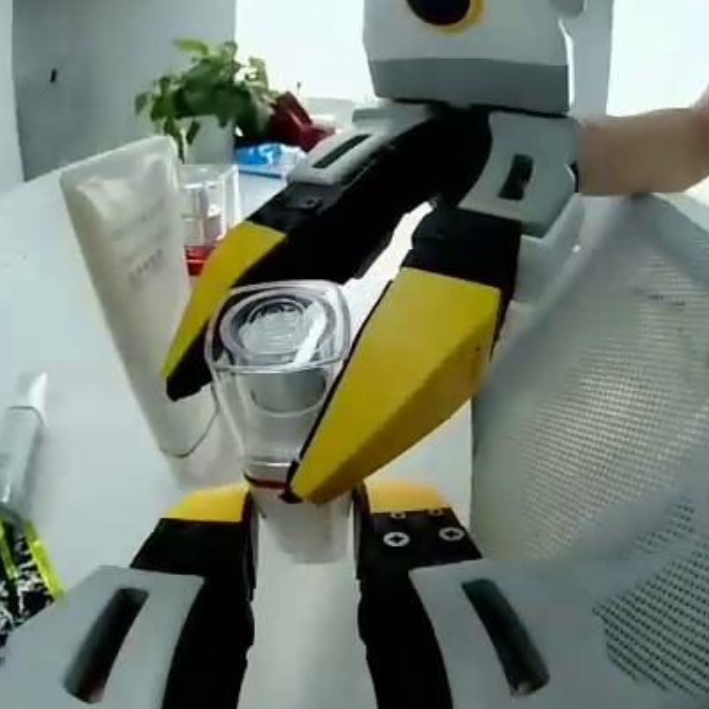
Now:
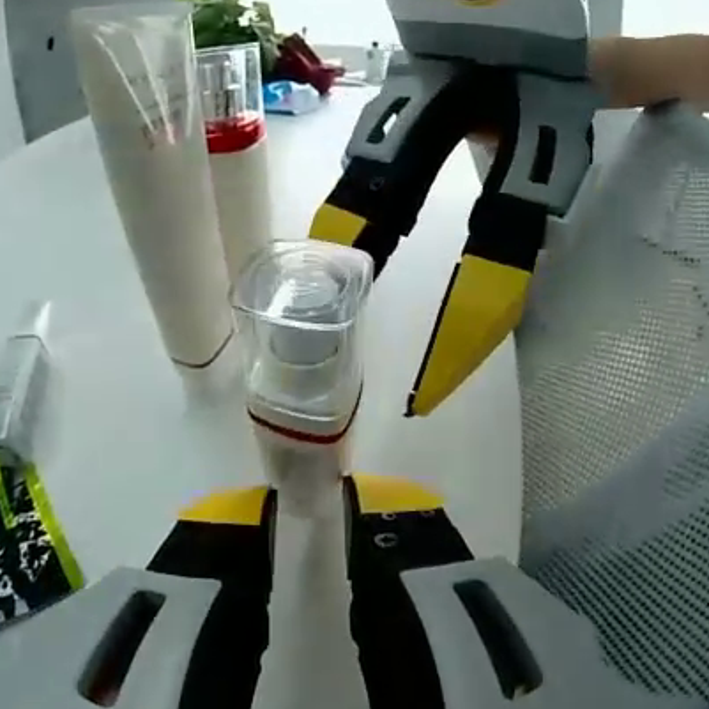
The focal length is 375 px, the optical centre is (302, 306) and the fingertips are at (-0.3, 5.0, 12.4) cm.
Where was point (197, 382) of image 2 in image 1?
[183, 469]
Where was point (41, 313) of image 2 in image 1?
[36, 385]
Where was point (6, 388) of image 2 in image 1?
[6, 455]
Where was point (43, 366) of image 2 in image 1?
[41, 438]
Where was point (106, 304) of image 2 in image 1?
[98, 381]
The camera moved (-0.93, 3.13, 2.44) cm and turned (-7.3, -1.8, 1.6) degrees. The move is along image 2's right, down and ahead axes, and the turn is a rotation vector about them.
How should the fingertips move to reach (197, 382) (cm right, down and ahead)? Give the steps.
In image 1: (183, 469)
Lens distortion: too large to triangulate
Depth ≈ 18.4 cm
Right of the camera ≈ -5.4 cm
Down from the camera ≈ 3.9 cm
Offset = (right, down, depth) - fingertips = (-5.4, 3.9, 18.4) - (-0.3, 5.0, 12.4) = (-5.1, -1.1, 6.0) cm
Between the fingers? no
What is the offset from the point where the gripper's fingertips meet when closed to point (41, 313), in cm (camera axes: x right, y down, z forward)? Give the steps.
In image 1: (36, 385)
Lens distortion: too large to triangulate
Depth ≈ 21.8 cm
Right of the camera ≈ -18.4 cm
Down from the camera ≈ 0.5 cm
Offset = (right, down, depth) - fingertips = (-18.4, 0.5, 21.8) - (-0.3, 5.0, 12.4) = (-18.1, -4.5, 9.4) cm
Between the fingers? no
